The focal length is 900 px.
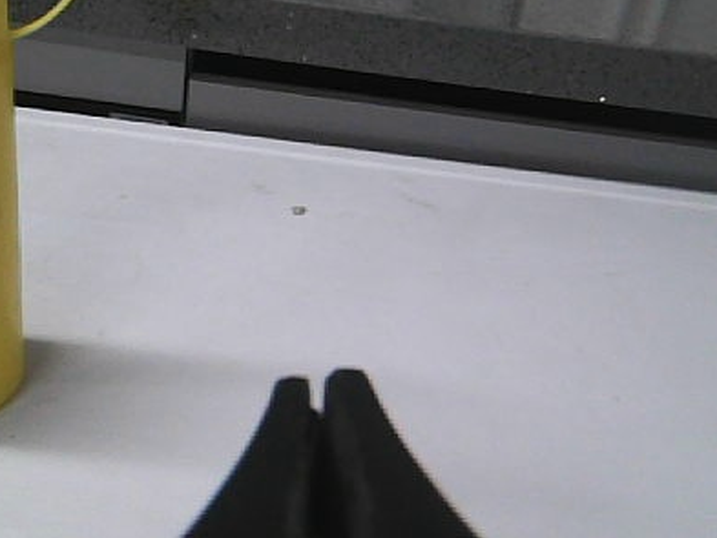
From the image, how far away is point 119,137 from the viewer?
0.556 meters

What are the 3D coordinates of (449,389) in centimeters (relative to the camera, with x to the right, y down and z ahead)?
(4.0, 5.2, 40.2)

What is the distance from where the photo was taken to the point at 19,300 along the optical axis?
0.344 metres

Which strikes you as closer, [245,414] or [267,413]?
[267,413]

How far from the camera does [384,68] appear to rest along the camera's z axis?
1.805 ft

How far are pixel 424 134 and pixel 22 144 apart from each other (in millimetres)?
255

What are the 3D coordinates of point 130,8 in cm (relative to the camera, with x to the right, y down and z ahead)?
(-13.9, -15.9, 53.3)

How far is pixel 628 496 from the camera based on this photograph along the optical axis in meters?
0.364

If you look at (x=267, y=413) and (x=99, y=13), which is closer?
(x=267, y=413)

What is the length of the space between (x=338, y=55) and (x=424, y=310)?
18.7 centimetres

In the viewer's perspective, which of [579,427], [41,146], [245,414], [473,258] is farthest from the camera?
[41,146]

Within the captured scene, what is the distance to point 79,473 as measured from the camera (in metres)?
0.330

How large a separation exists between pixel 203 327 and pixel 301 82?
0.787 ft

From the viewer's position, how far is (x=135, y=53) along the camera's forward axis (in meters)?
0.563

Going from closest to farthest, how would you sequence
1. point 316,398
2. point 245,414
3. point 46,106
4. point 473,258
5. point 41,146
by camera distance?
1. point 316,398
2. point 245,414
3. point 473,258
4. point 41,146
5. point 46,106

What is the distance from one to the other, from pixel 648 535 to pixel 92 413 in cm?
21.6

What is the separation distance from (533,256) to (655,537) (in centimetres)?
19.2

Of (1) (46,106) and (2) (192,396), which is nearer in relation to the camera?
(2) (192,396)

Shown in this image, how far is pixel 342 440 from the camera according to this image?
95mm

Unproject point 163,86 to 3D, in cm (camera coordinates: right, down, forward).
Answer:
(-12.8, -11.9, 57.6)

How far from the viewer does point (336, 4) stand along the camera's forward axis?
1.755 ft

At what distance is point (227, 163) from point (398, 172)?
10.9 cm

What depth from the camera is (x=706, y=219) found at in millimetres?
577
